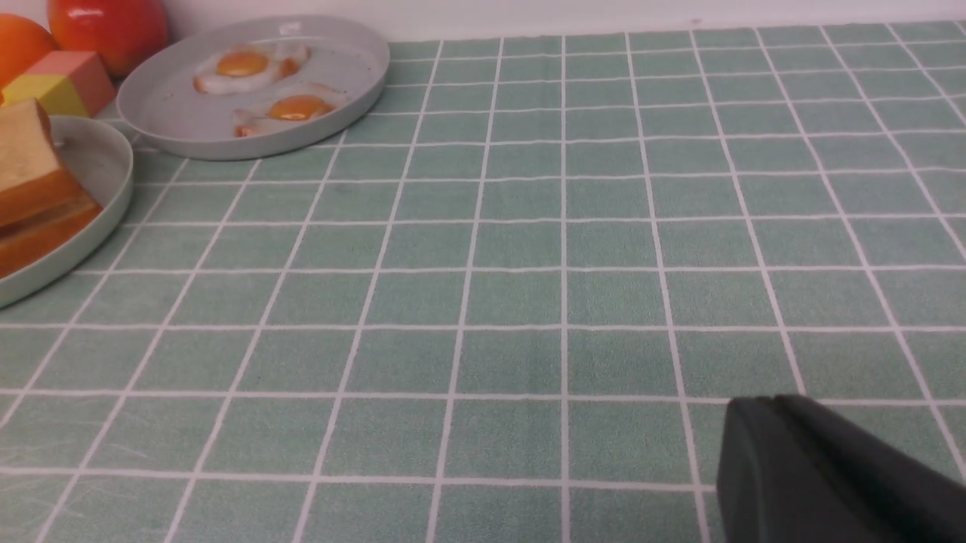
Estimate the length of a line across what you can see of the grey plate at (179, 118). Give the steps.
Real size ~ 18.5 cm
Edge pixels: (122, 117), (388, 59)
Size in pixels = sqrt((388 - 122)**2 + (117 - 59)**2) = 272 px
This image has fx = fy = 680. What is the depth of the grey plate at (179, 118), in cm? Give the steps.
Depth = focal length * real size / size in pixels = 680 * 18.5 / 272 = 46.2 cm
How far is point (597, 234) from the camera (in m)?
0.36
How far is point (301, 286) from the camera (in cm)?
34.7
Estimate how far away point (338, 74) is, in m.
0.51
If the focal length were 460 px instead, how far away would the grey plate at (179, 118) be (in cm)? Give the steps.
Depth = focal length * real size / size in pixels = 460 * 18.5 / 272 = 31.3 cm
